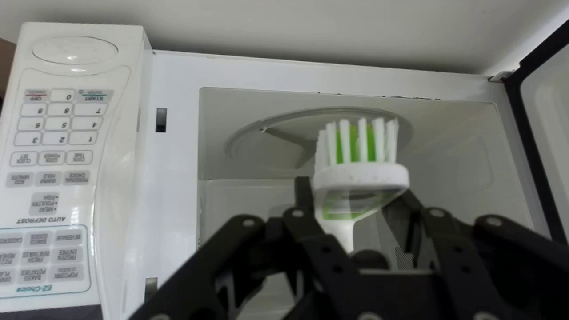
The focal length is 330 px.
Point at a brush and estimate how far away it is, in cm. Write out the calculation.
Position in the image: (362, 175)
Edges: (312, 190), (409, 177)
Size in pixels = √((409 − 312)² + (190 − 177)²) = 98 px
Real size ≈ 4.3 cm
Depth = focal length × real size / size in pixels = 330 × 4.3 / 98 = 14.5 cm
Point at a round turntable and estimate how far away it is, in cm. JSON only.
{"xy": [319, 118], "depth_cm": 40.0}
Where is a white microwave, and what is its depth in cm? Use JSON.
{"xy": [267, 71], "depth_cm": 34.2}
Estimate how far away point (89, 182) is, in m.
0.236
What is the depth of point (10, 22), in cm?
29.6
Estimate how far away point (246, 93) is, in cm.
33.6
